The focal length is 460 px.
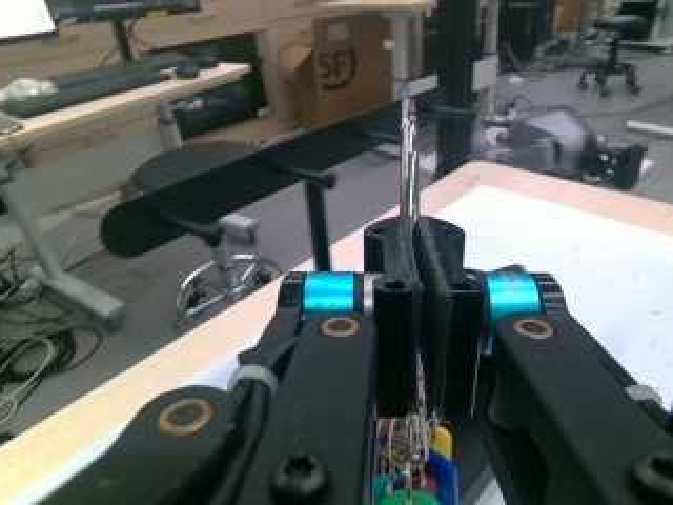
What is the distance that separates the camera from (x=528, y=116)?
1926mm

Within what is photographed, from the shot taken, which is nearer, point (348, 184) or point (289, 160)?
point (289, 160)

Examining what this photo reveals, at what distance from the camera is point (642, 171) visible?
1898 millimetres

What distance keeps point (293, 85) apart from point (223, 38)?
0.452 m

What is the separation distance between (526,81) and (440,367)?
3.797 meters

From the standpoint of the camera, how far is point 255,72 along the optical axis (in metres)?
2.602

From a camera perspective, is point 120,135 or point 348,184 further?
point 348,184

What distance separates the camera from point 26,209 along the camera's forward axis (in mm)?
1510

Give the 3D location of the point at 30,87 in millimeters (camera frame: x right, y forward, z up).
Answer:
(-877, 1373, 475)

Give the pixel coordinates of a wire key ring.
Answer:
(409, 158)

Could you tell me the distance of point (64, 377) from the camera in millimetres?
1314

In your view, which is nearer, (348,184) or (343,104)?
(348,184)

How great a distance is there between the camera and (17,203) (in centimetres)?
149.4

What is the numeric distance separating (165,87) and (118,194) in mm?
988

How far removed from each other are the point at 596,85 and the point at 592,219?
324.0 centimetres

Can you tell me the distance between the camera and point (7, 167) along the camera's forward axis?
1.447 metres

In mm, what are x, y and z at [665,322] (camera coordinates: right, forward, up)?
(275, 359, -59)

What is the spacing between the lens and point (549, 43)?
351.4 cm
